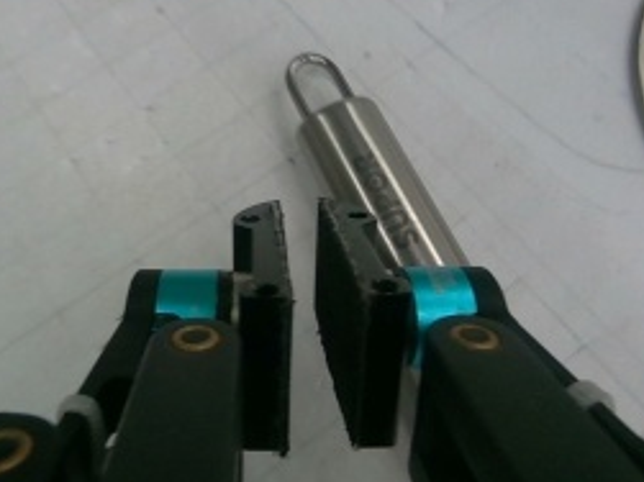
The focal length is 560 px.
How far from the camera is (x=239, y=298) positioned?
0.07 m

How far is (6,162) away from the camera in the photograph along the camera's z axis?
0.14 metres

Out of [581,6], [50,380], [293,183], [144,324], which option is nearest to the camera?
[144,324]

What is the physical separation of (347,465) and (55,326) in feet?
0.25

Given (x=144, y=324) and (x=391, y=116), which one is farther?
(x=391, y=116)

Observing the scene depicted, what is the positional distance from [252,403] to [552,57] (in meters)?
0.13

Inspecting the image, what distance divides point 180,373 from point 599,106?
0.14 m

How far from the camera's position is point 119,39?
160 millimetres

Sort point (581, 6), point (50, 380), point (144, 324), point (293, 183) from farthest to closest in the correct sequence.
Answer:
1. point (581, 6)
2. point (293, 183)
3. point (50, 380)
4. point (144, 324)

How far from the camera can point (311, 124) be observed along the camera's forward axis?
0.14 metres

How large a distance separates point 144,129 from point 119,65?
0.081 ft

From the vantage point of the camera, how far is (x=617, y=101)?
0.16 metres

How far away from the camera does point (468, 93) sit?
157mm

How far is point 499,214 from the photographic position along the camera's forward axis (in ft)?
0.47

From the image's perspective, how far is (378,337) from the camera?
7.5cm

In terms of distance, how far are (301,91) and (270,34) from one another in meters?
0.02

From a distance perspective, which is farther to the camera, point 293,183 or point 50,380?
point 293,183

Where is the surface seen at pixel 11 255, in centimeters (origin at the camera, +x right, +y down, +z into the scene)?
(-8.0, 0.4, 13.5)

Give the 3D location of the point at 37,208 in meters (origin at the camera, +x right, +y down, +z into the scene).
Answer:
(-0.076, -0.009, 0.140)

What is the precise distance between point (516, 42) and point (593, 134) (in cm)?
3.4

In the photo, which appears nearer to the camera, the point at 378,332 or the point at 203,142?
the point at 378,332

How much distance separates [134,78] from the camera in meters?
0.15

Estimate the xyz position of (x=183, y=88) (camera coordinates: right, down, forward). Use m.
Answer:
(-0.040, -0.044, 0.155)
